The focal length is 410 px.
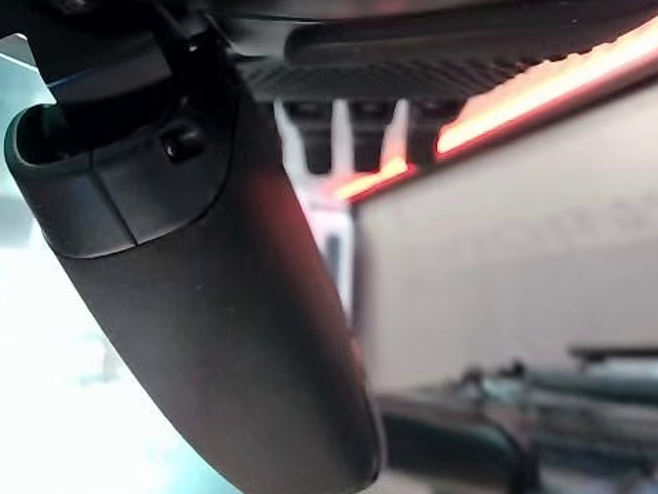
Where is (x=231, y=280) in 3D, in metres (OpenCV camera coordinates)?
(-0.017, 0.006, 0.072)

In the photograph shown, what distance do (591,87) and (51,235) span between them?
0.954 m

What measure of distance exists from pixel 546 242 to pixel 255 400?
1.029 m

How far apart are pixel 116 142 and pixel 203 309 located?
31mm

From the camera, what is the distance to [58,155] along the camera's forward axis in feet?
0.212

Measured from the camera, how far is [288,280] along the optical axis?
79 mm

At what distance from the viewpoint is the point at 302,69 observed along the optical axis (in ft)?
0.219

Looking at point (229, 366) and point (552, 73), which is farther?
point (552, 73)

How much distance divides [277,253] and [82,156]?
0.114ft

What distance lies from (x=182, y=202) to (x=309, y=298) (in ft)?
0.106

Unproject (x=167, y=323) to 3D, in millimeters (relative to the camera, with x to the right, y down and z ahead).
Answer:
(-29, 14, 75)

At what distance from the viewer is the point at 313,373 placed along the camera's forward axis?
88 mm

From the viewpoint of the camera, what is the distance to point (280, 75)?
6.9cm

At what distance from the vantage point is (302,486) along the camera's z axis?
10.1 centimetres

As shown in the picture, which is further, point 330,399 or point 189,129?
point 330,399

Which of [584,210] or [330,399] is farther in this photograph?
[584,210]

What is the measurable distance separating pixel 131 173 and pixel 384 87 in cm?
4.5

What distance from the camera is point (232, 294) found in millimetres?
74

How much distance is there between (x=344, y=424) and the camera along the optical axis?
9.8cm

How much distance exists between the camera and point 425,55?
2.46 inches

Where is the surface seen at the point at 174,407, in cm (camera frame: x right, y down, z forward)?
(-3.2, 3.3, 8.6)

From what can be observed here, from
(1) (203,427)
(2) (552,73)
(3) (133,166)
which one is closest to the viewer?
(3) (133,166)

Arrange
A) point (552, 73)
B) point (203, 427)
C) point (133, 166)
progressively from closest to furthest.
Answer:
1. point (133, 166)
2. point (203, 427)
3. point (552, 73)
